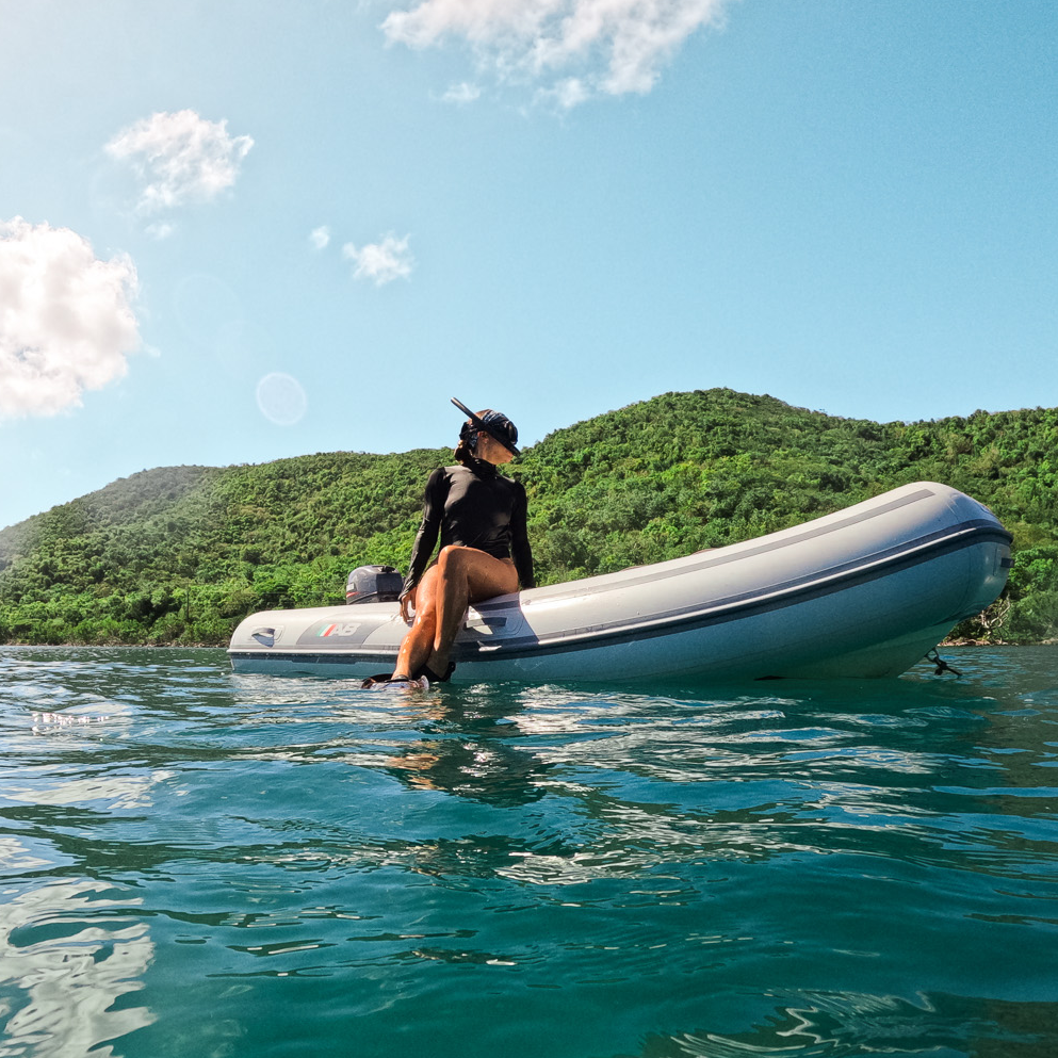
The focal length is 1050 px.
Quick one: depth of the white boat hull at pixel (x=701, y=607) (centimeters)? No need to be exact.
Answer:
420
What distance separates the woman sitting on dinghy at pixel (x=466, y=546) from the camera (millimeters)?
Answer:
4528
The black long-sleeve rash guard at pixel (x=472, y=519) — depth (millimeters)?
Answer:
4550
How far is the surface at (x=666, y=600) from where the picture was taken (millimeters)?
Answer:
4254
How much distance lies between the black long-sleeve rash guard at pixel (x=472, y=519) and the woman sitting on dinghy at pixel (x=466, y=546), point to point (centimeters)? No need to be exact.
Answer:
13
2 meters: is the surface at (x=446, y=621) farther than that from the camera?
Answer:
yes
